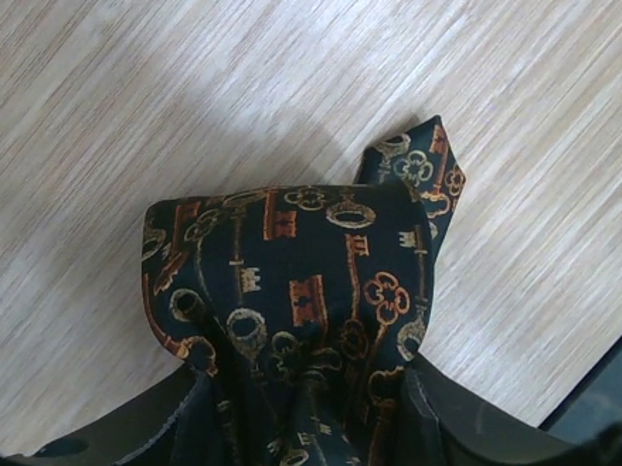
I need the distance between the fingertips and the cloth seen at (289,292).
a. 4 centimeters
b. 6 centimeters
a. 4 centimeters
